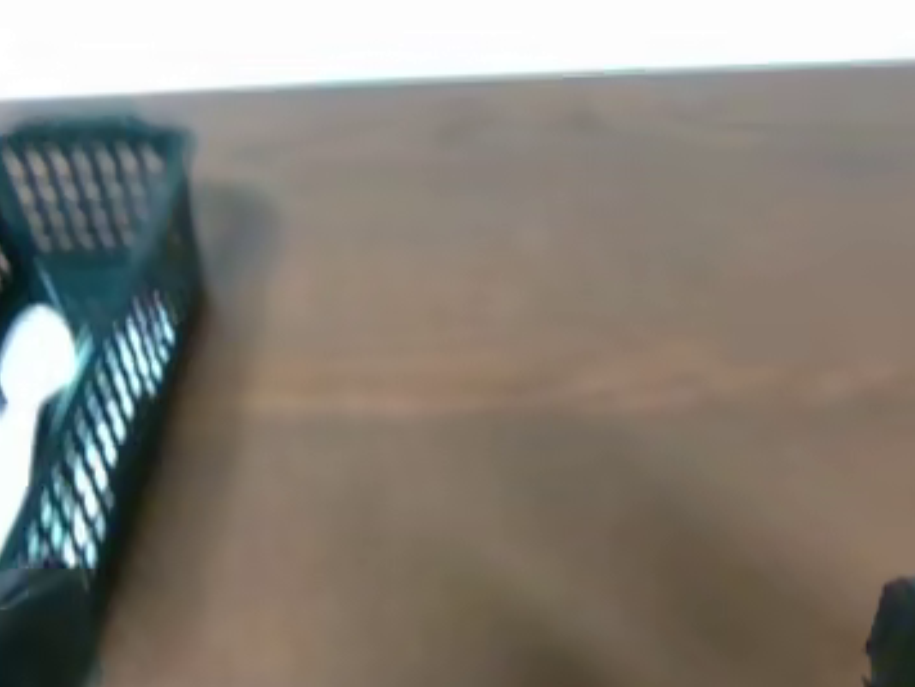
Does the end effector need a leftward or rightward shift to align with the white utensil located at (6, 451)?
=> left
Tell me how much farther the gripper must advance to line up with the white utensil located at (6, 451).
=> 24.0 cm
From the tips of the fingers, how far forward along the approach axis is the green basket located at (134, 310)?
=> 25.0 cm
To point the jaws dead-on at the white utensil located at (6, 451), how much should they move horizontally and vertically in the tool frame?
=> left: 20.9 cm / down: 13.2 cm
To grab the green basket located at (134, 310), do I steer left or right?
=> left
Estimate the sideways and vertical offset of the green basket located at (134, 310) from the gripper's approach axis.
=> left: 14.4 cm / down: 6.8 cm
